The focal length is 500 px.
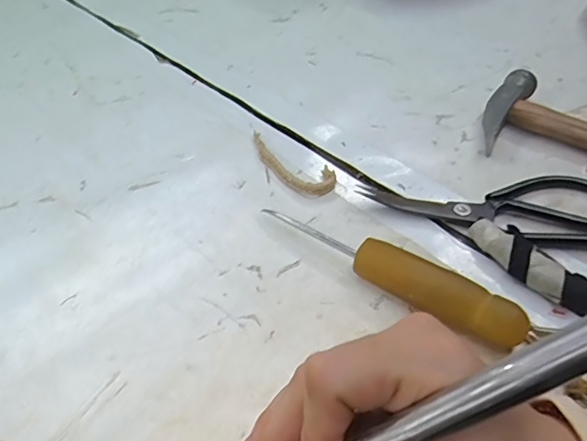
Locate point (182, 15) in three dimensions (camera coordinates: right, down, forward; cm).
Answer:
(-13.2, -24.3, 58.7)

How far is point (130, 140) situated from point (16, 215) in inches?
4.26

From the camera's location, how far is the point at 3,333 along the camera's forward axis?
1.011ft

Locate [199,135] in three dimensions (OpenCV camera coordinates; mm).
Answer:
(-82, -74, 430)

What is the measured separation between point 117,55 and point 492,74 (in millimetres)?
381

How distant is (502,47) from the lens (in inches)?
19.91

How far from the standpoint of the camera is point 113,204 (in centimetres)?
37.7

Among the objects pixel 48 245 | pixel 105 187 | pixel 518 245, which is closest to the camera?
pixel 518 245

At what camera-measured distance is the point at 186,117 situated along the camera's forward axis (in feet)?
1.463

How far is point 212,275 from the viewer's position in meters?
0.330

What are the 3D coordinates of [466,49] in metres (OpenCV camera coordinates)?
(0.172, -0.171, 0.497)

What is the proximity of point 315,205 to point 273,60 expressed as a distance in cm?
20.5

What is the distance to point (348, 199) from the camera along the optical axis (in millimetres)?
377

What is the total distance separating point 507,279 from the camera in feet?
1.058

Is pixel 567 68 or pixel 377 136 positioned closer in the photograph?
pixel 377 136

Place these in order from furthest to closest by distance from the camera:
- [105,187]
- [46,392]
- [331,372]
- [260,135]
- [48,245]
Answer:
1. [260,135]
2. [105,187]
3. [48,245]
4. [46,392]
5. [331,372]

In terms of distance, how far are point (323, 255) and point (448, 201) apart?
10.2 centimetres

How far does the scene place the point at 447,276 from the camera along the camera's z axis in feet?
0.969

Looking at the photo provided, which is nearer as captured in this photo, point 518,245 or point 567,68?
point 518,245

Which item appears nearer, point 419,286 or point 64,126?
point 419,286

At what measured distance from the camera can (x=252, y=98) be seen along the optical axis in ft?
1.541

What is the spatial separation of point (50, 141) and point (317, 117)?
9.16 inches

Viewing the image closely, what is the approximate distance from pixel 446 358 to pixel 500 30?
0.462 meters
